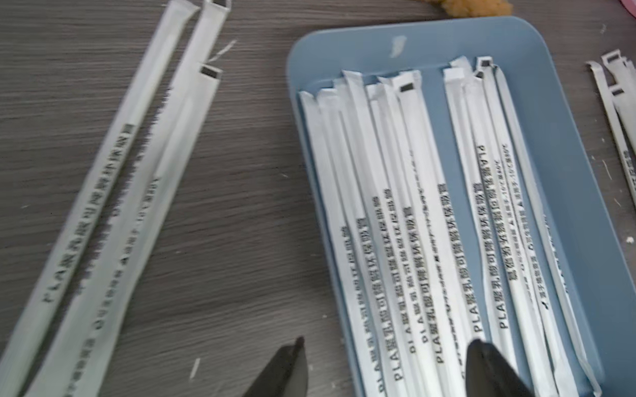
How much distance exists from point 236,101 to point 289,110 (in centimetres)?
3.3

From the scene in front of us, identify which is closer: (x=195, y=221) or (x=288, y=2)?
(x=195, y=221)

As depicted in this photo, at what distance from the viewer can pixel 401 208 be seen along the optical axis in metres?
0.214

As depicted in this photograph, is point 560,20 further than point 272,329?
Yes

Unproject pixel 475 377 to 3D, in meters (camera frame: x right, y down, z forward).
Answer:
(0.042, 0.044, 0.087)

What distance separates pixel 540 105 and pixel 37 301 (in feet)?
1.031

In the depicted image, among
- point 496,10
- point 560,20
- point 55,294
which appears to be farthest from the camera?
point 560,20

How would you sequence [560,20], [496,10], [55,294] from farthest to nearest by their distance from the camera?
[560,20]
[496,10]
[55,294]

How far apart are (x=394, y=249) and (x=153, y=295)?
13.3 centimetres

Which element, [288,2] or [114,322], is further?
[288,2]

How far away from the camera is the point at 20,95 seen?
21.4 cm

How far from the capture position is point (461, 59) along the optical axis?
0.784 feet

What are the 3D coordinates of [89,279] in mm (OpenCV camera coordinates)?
(-111, 37, 198)

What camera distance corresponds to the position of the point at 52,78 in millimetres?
218

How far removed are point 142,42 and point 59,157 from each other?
77 millimetres

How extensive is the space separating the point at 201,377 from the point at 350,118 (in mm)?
160

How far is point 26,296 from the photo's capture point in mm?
198

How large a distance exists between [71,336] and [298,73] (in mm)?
172

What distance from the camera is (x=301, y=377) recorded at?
0.328 ft

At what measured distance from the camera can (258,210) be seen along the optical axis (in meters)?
0.217

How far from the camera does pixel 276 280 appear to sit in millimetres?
210

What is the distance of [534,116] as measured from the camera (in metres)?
0.225

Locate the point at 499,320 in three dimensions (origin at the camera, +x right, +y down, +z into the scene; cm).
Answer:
(11.7, 7.3, 20.7)
